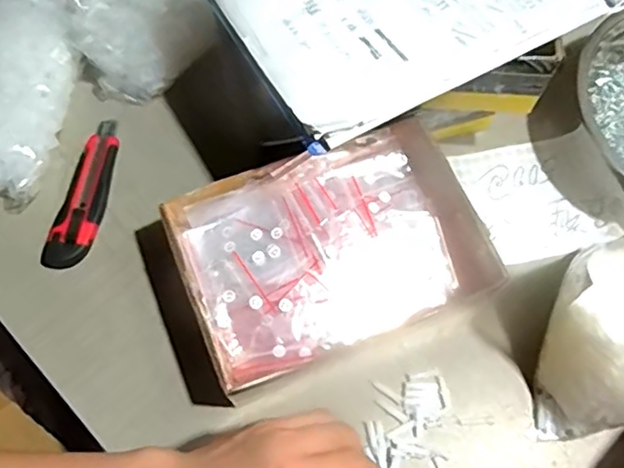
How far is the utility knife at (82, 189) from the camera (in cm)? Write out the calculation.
Opposite edges: (115, 121), (54, 269)
Physical span parallel to the image plane ≈ 15.5 cm
Span in pixels = √((115 − 54)² + (269 − 121)²) = 160 px
Focal length ≈ 600 px
Depth = focal length × physical span / span in pixels = 600 × 15.5 / 160 = 58.1 cm
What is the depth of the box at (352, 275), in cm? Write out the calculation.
Opposite edges: (191, 306), (467, 195)
Physical span parallel to the image plane ≈ 26.4 cm
Span in pixels = √((467 − 191)² + (306 − 195)²) = 297 px
Depth = focal length × physical span / span in pixels = 600 × 26.4 / 297 = 53.3 cm
